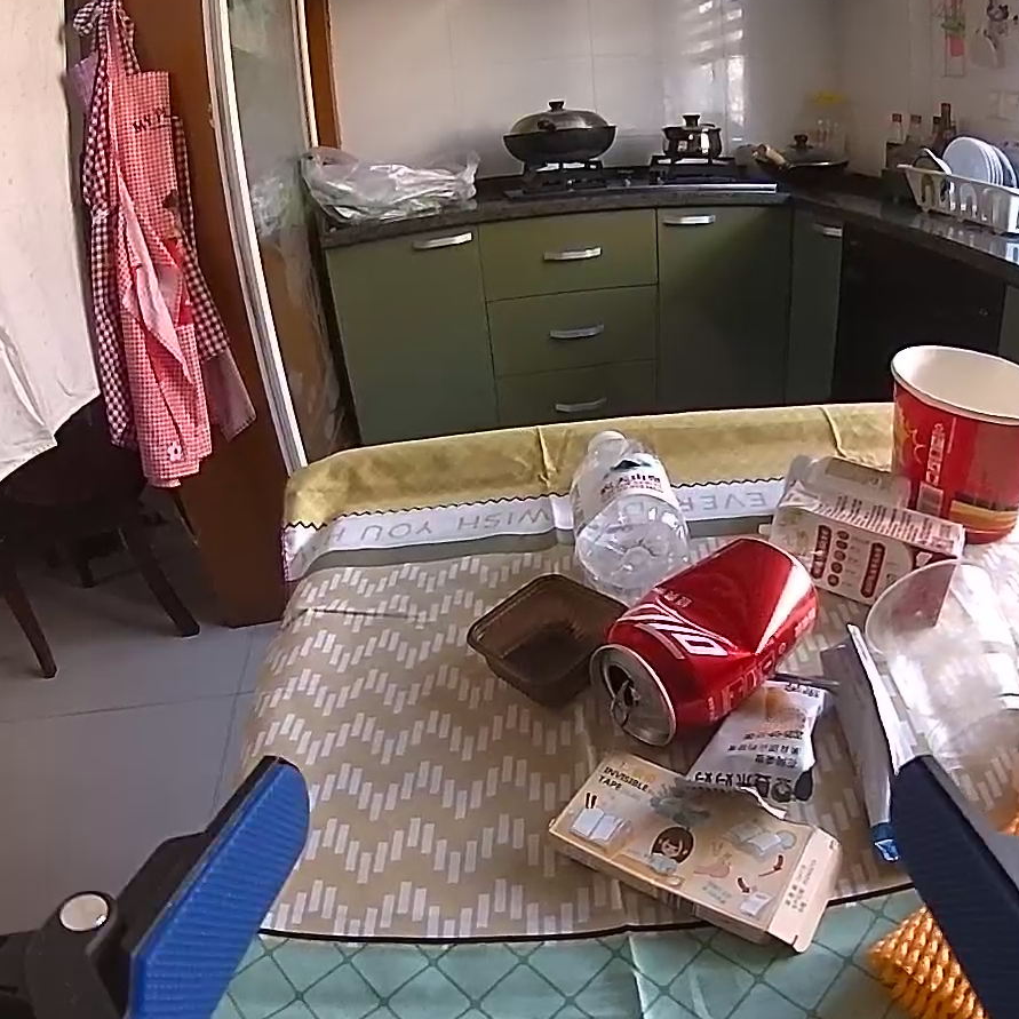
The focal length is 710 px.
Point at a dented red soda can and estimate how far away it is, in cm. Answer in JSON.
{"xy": [708, 633], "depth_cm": 31.9}
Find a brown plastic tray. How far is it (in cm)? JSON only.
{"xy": [543, 633], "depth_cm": 38.0}
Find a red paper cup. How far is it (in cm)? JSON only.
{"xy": [976, 421], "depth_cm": 39.1}
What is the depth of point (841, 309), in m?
1.608
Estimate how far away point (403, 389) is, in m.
1.836
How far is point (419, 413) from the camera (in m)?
1.888
